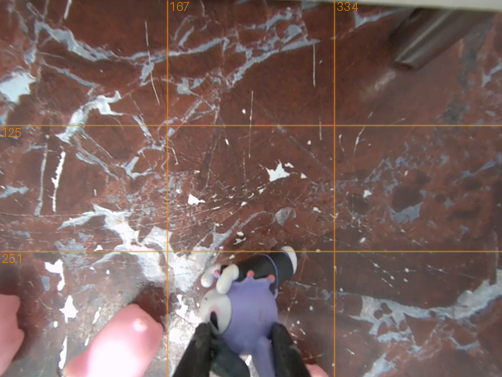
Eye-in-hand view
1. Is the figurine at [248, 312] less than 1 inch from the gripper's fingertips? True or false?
True
